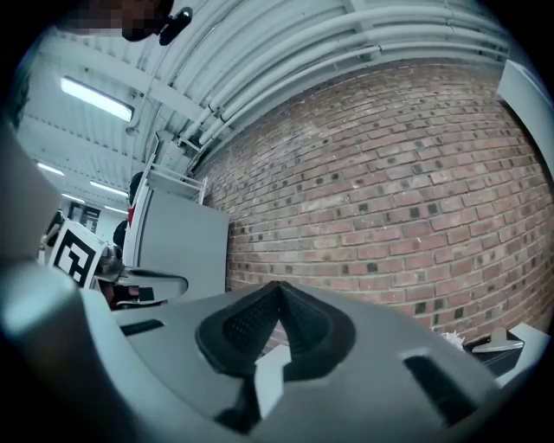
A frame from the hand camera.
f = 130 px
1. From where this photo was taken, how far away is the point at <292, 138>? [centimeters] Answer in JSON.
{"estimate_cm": 80}
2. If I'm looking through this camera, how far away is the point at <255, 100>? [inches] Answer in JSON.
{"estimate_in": 36}
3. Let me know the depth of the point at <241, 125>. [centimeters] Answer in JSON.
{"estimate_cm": 133}
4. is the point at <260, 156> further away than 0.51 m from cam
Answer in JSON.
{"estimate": true}
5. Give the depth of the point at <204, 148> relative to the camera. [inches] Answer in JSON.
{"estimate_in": 57}
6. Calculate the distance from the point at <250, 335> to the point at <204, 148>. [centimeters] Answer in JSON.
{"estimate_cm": 194}
